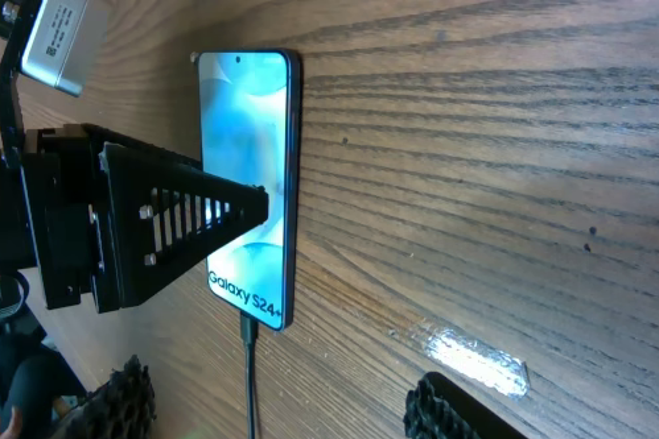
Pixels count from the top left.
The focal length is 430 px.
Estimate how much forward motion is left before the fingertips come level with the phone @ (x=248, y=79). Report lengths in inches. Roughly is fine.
6 in

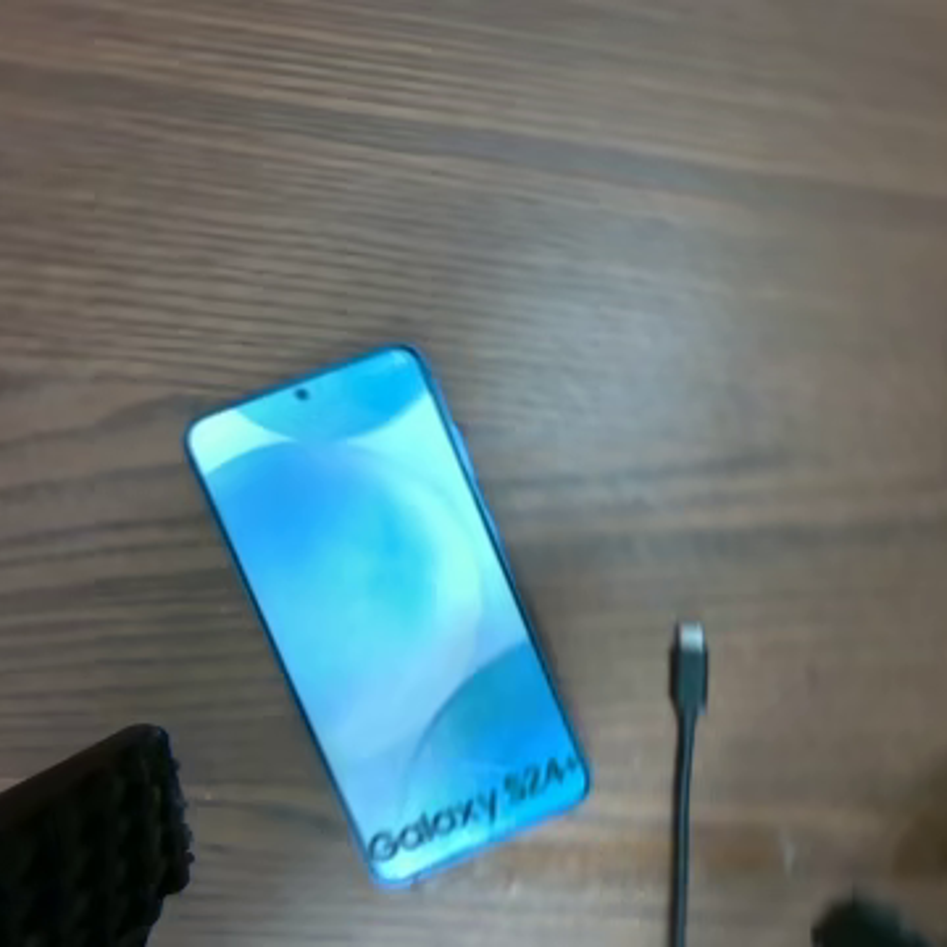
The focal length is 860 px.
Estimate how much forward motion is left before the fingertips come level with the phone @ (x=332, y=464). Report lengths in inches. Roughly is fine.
6 in

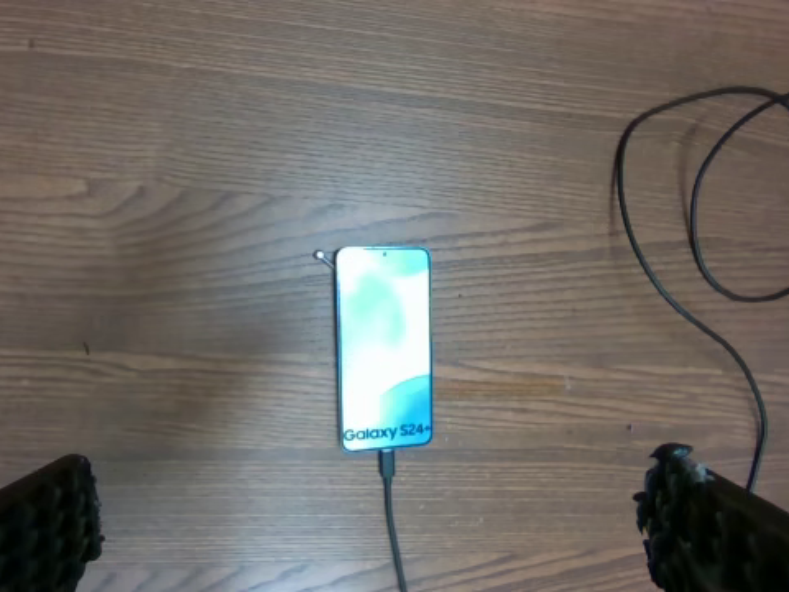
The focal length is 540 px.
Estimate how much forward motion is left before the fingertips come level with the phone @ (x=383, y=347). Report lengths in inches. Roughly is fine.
11 in

